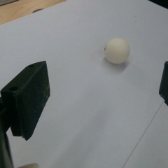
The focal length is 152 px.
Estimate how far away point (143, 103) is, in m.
0.21
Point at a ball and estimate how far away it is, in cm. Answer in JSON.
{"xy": [117, 50], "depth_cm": 21.8}
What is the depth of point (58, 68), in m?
0.22
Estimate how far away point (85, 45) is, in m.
0.27
